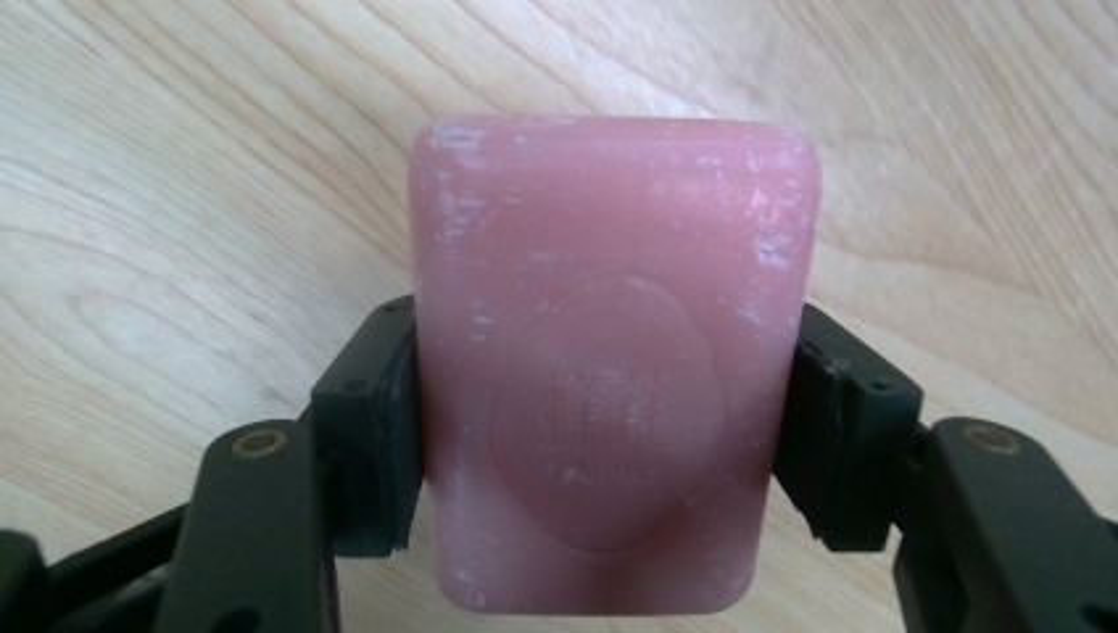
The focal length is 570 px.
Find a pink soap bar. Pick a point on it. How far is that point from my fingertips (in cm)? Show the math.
Where the fingertips would meet: pixel (602, 360), depth ~ 11.2 cm
Pink soap bar: pixel (615, 230), depth ~ 6.2 cm
Ahead = object depth - fingertip depth = 6.2 - 11.2 = -5.0 cm
Right of the fingertips ~ -0.3 cm
Down from the fingertips ~ -1.8 cm
Straight-line distance = sqrt(ahead**2 + right**2 + down**2) = sqrt((-5.0)**2 + (-0.3)**2 + (-1.8)**2) = 5.3 cm
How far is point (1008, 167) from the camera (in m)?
0.116
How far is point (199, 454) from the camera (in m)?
0.122
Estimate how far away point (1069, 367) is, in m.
0.131
